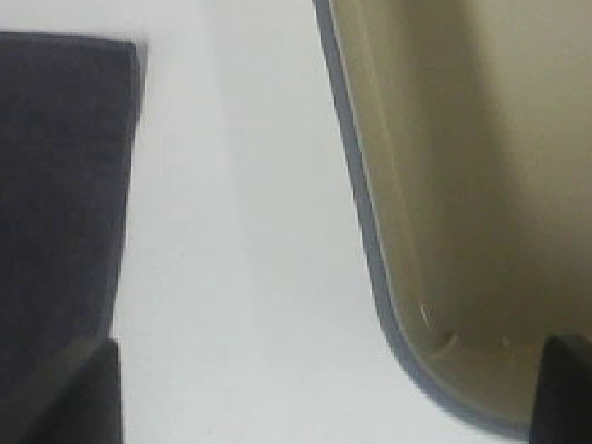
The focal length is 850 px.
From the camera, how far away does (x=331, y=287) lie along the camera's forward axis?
47.1 centimetres

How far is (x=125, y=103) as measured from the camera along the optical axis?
50.1cm

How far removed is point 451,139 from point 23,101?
0.25 metres

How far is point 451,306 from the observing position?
1.498 feet

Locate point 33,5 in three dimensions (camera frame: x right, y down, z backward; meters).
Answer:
(-0.160, -0.132, -0.522)

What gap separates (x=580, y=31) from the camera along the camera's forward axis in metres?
0.48

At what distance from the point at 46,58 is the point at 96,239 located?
115mm

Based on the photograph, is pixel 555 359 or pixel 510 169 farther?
pixel 510 169

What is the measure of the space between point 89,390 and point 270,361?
0.36 m

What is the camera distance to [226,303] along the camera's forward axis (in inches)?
18.74

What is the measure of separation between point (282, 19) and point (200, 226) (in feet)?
0.43

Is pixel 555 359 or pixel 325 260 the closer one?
pixel 555 359

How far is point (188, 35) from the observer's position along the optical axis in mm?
509

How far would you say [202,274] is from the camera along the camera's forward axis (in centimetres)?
48.1

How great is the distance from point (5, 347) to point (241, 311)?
0.13 metres

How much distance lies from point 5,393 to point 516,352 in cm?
27.5

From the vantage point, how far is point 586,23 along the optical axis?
478 mm

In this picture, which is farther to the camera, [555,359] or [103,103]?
[103,103]

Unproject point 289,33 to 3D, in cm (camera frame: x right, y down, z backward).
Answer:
(-0.4, -11.2, -50.2)

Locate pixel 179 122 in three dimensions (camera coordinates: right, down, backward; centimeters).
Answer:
(-6.8, -5.9, -49.9)

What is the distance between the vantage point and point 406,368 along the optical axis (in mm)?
253
